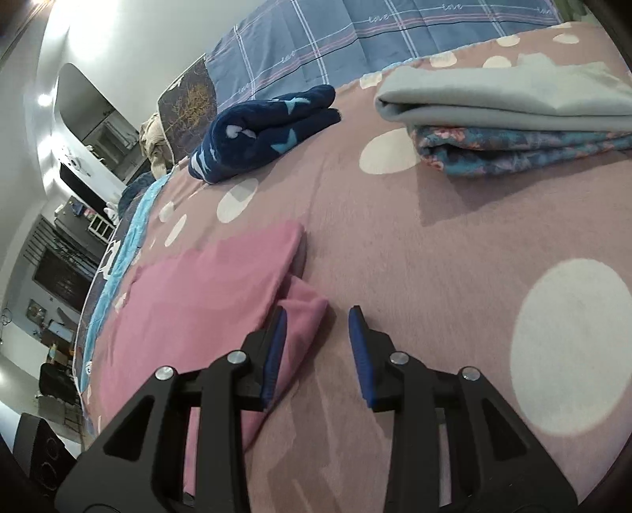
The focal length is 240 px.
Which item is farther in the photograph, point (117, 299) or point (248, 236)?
point (117, 299)

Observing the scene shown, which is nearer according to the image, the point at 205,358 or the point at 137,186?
the point at 205,358

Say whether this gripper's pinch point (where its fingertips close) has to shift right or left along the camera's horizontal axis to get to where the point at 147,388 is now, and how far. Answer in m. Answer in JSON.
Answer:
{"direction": "left", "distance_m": 0.056}

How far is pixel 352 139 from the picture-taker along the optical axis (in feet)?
0.746

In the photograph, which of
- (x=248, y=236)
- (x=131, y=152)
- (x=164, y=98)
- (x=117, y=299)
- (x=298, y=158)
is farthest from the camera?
(x=131, y=152)

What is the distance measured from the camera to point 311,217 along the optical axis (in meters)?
0.189

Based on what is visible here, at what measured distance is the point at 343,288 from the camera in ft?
0.446

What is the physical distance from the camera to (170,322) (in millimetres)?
222

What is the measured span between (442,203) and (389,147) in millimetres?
86

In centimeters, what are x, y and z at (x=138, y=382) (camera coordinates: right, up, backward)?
(-20.0, -14.9, -18.7)

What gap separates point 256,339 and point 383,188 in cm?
12.6

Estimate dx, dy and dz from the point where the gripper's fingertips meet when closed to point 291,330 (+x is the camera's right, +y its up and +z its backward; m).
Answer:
(-0.015, -0.009, -0.002)

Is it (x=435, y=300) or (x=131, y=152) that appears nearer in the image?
(x=435, y=300)

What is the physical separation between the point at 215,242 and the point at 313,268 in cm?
15.8

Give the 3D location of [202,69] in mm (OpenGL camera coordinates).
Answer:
(-561, 888, -850)

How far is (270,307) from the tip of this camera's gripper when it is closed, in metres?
0.039

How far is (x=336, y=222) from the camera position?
170mm

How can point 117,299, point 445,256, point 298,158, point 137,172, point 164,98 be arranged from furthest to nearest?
point 137,172 > point 164,98 > point 117,299 > point 298,158 > point 445,256

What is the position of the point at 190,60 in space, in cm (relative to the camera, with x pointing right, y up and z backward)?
(-69.0, 104.0, -88.9)

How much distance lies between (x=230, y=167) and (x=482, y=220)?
0.289 metres

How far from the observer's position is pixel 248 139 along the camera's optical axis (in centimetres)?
27.6

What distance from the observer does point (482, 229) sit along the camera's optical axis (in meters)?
0.100

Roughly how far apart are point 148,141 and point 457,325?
164.0cm

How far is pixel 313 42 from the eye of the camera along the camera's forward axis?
1.976 ft

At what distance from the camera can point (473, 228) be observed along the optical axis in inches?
4.08

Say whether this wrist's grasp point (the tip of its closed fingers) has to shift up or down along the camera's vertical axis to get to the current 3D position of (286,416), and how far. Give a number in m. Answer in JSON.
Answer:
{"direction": "down", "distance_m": 0.054}
